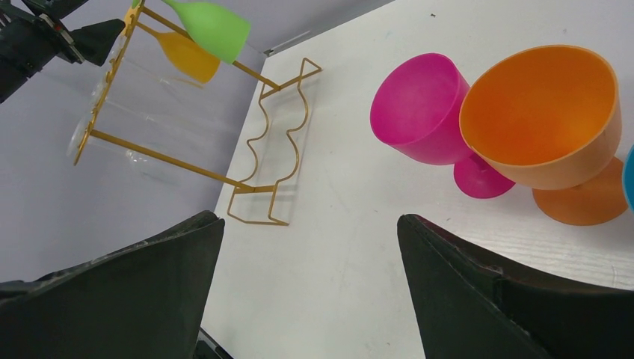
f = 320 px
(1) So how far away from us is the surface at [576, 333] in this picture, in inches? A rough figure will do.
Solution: Somewhere near 2 in.
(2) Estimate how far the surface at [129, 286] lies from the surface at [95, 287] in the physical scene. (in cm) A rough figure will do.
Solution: Straight line: 1 cm.
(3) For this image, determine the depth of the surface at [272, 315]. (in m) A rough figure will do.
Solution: Estimated at 0.55 m.
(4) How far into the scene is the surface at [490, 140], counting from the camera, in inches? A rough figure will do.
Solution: 9 in or so.
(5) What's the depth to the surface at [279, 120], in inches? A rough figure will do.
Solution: I'd say 29 in.
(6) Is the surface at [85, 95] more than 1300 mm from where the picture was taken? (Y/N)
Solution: N
